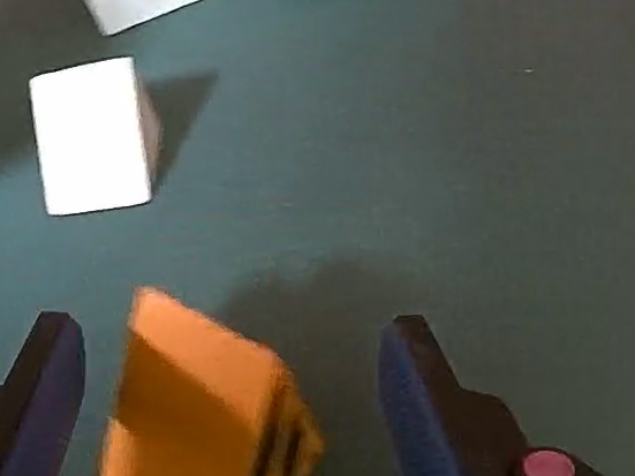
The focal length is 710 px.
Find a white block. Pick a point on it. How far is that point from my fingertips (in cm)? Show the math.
Where the fingertips would meet: pixel (232, 336), depth ≈ 12.9 cm
White block: pixel (93, 114), depth ≈ 19.4 cm
Ahead = object depth - fingertip depth = 19.4 - 12.9 = 6.5 cm
Right of the fingertips ≈ -3.8 cm
Down from the fingertips ≈ -4.4 cm
Straight-line distance = √(ahead² + right² + down²) = √(6.5² + (-3.8)² + (-4.4)²) = 8.7 cm
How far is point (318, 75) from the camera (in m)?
0.211
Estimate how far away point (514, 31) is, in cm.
20.2
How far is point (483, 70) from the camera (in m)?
0.195
